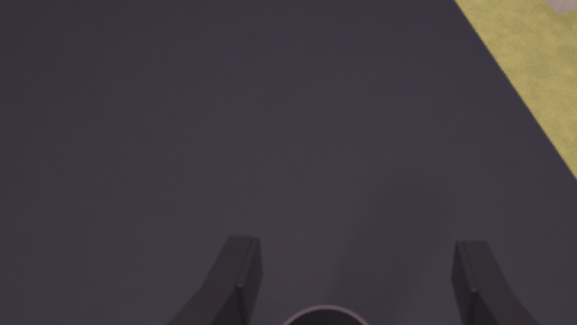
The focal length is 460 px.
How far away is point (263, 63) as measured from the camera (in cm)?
65.8

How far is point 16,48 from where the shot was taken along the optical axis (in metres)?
0.692

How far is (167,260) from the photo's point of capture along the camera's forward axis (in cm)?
51.2

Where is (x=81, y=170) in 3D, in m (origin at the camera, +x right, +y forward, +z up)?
(-0.238, 0.578, -0.008)

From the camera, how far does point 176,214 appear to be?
0.540 metres

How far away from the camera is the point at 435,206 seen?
20.57 inches

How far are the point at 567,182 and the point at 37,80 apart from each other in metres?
0.702

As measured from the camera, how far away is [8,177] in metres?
0.579

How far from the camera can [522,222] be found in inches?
19.86

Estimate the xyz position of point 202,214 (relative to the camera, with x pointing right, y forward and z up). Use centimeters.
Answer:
(-9.4, 53.8, -5.8)

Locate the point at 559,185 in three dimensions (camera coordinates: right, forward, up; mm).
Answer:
(338, 526, -30)

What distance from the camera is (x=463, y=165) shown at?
549 mm

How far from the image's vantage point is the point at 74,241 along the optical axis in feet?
1.740
